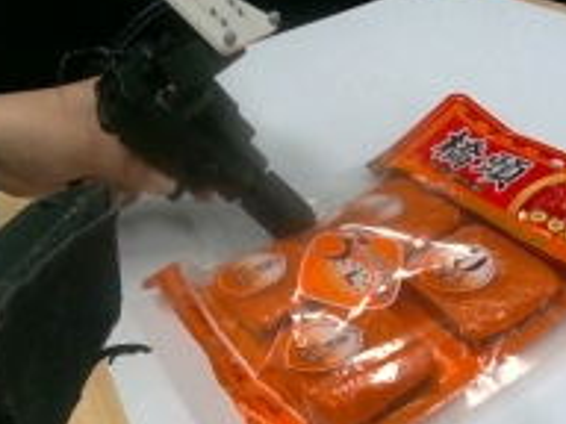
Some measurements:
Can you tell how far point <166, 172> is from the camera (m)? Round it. 0.35m
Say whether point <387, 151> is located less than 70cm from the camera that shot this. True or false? true
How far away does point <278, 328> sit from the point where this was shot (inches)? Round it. 12in
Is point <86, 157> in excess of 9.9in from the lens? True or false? true
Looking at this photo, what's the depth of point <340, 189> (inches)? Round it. 17in
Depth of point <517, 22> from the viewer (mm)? 600mm
